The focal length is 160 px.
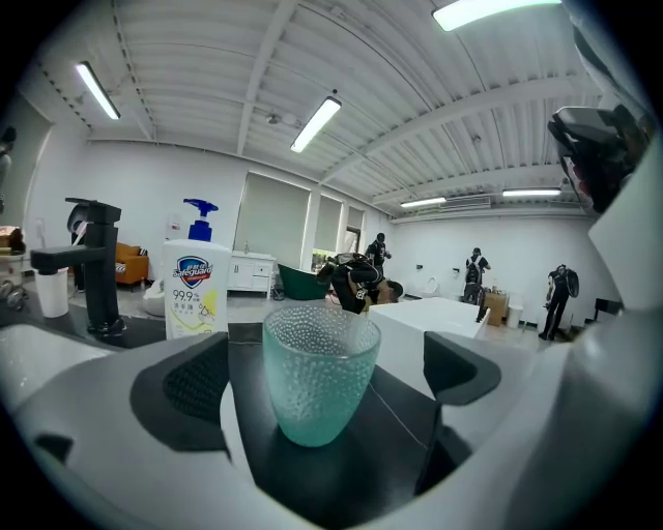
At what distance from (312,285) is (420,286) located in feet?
11.465

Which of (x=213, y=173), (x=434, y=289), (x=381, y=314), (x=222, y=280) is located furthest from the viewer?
(x=434, y=289)

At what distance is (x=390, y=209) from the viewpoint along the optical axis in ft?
15.456

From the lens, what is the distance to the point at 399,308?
3.793 feet

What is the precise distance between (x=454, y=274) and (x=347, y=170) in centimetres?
380.7

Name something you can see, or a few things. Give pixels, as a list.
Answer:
- cup (318, 375)

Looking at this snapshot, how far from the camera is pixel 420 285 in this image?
14.506ft

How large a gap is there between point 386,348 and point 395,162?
3.016 metres

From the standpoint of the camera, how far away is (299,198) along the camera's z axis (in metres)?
3.475

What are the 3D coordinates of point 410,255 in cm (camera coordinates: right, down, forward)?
(257.9, -19.5, 472.2)

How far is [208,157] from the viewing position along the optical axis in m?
2.219

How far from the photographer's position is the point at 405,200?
13.103 feet

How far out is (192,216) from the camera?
7.281ft

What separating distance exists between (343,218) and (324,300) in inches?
89.66

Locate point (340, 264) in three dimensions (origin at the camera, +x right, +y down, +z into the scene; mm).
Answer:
(106, 38, 1769)

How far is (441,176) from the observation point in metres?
2.548

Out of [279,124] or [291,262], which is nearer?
[279,124]

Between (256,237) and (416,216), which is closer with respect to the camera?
(256,237)
